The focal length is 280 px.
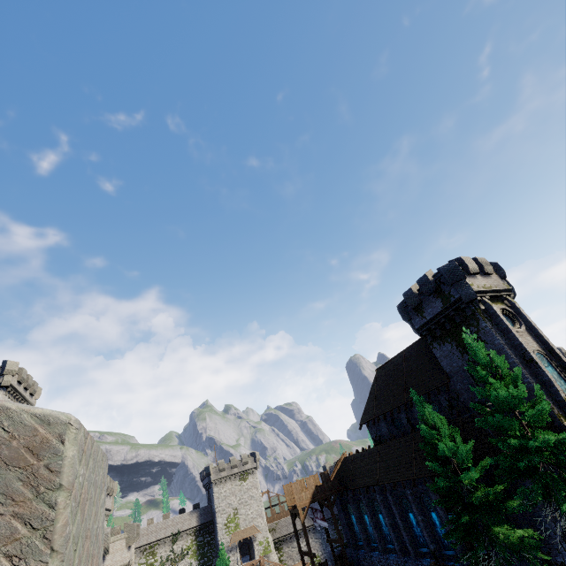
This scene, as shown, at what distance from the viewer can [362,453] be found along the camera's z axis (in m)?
34.7

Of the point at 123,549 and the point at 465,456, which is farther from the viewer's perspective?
the point at 123,549

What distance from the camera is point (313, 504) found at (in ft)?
110

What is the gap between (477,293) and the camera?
946 inches

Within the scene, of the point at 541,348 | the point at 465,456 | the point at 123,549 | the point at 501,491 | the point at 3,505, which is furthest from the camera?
the point at 123,549

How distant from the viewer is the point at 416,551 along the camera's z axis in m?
25.7

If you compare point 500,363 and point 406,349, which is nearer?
point 500,363

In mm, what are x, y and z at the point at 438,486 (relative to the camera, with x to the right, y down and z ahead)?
(10317, 13551, 18812)

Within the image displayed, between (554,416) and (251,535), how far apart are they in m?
59.4

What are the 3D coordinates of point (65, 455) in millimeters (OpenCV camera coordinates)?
(-1147, 913, 1495)

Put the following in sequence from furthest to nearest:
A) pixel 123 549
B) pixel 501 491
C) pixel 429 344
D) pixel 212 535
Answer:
1. pixel 212 535
2. pixel 123 549
3. pixel 429 344
4. pixel 501 491

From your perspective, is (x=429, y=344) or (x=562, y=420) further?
(x=429, y=344)

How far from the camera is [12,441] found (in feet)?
4.78

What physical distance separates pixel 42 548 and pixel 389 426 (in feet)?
123

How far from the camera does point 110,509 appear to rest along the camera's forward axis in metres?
41.9

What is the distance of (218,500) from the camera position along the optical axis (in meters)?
57.0

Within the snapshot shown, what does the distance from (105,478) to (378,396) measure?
37521 millimetres

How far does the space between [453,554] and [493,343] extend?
1710 cm

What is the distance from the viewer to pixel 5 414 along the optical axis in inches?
59.7

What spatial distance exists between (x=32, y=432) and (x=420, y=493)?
108ft

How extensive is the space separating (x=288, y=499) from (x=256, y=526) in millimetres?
31276

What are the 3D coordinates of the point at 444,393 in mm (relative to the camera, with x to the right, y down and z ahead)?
(14891, 10158, 26109)

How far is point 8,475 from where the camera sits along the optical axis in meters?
1.38
